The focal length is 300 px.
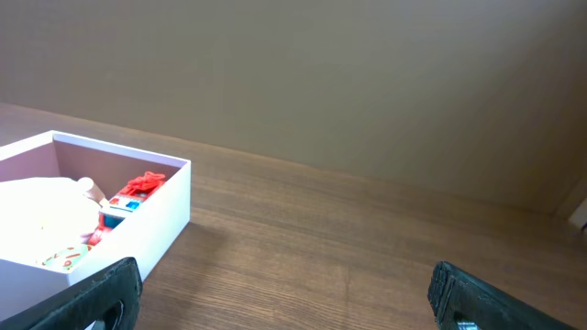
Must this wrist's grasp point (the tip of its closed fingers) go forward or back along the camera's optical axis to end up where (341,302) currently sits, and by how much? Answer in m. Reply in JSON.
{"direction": "forward", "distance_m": 0.228}

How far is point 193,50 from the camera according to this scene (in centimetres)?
56.9

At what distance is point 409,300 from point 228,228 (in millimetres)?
241

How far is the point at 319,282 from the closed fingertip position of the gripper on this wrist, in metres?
0.27

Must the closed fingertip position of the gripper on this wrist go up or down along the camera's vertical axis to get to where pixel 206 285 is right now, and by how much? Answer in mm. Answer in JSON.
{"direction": "down", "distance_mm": 95}

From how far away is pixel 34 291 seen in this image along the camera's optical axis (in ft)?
0.68

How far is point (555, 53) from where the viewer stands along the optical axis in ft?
1.60

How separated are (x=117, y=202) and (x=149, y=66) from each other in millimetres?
383

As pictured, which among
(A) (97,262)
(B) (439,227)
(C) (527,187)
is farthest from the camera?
(C) (527,187)

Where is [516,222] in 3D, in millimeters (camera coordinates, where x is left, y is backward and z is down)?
(-425, -555, 110)

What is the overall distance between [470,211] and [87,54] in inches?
32.34

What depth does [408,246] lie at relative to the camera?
0.43 meters

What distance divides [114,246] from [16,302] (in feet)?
0.23

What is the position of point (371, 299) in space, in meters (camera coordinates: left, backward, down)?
(-0.092, -0.335, 0.153)

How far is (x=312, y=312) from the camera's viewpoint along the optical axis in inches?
12.11

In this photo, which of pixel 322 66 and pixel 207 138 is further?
pixel 207 138

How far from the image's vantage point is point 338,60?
539mm

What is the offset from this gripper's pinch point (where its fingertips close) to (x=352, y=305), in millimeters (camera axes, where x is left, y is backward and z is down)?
(-68, -228, 120)

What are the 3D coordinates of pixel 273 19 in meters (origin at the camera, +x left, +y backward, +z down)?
(0.030, -0.526, -0.256)

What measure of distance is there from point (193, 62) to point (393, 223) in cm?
47.2

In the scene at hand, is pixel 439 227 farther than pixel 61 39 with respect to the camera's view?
No

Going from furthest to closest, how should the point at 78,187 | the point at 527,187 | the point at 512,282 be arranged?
the point at 527,187, the point at 512,282, the point at 78,187

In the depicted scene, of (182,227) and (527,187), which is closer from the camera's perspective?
(182,227)

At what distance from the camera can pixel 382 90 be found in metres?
0.55

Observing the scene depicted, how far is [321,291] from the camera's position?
0.33 meters

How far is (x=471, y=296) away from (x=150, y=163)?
371 millimetres

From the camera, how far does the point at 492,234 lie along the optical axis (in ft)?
1.65
